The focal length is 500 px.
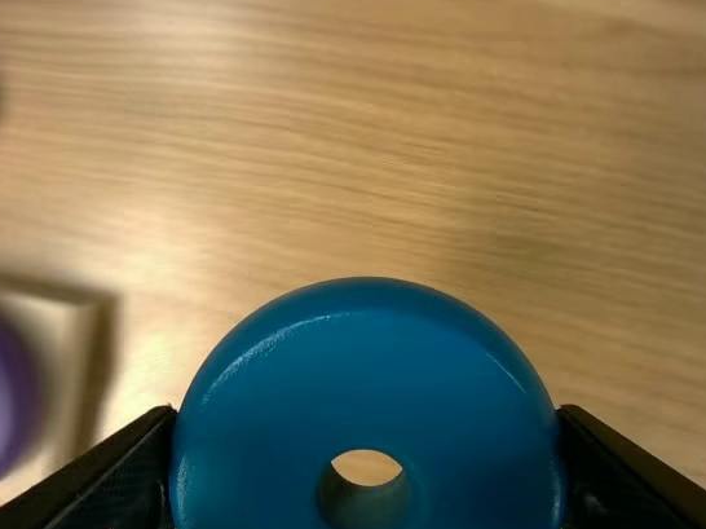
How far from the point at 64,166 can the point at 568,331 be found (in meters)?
0.219

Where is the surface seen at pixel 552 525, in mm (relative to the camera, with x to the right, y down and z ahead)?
(31, 41, 78)

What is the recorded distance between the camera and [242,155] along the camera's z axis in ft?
0.670

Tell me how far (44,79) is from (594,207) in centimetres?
23.1

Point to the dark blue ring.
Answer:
(264,454)

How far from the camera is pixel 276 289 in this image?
0.209m

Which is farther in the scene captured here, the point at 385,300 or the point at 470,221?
the point at 470,221

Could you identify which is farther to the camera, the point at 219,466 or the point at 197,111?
the point at 197,111

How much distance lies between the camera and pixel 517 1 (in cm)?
19.3

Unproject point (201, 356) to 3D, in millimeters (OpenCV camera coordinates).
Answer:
(-64, 38, 213)

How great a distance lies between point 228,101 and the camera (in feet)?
0.664

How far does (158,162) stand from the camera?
20.6 cm

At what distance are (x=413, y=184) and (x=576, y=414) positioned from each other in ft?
0.439

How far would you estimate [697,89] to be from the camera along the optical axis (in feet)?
0.633

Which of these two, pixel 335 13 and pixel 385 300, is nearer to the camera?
pixel 385 300

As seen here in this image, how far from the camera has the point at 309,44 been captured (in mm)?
199

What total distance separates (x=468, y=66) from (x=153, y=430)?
17.6 centimetres

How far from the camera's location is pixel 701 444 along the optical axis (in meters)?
0.206
